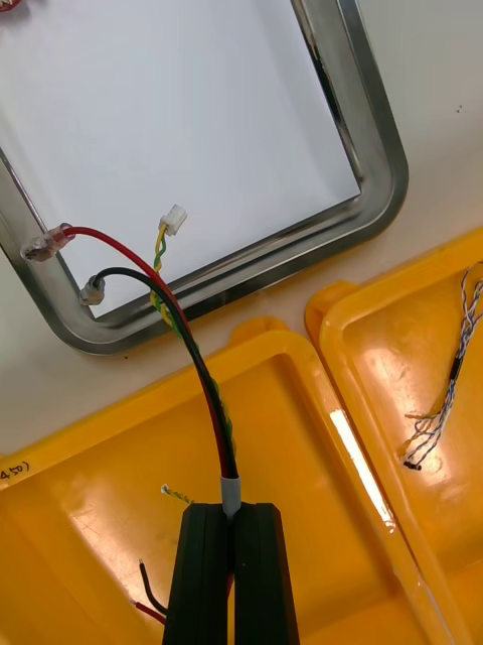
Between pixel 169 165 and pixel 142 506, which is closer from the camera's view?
pixel 169 165

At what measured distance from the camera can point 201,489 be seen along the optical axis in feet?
1.106

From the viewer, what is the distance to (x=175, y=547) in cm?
35.0

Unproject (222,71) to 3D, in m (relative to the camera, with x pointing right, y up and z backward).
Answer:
(-0.007, 0.164, -0.257)

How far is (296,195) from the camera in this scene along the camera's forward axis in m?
0.279

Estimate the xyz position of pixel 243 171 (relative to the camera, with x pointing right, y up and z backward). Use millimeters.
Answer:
(7, 104, -274)

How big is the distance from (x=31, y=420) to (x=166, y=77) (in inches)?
10.72

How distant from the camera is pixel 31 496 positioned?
1.078 feet

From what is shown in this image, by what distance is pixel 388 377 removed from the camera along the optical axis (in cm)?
32.1

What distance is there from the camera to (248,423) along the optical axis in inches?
12.78

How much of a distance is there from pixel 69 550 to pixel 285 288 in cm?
29.3

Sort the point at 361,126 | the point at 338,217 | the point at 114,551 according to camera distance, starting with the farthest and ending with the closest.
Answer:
the point at 114,551 > the point at 338,217 > the point at 361,126

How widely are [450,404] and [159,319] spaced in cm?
24.8

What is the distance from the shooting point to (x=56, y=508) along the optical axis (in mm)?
333

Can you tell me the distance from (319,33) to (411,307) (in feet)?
0.655

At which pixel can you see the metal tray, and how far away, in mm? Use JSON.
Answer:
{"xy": [373, 151], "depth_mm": 259}

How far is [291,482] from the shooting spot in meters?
0.342

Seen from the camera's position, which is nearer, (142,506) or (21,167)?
(21,167)
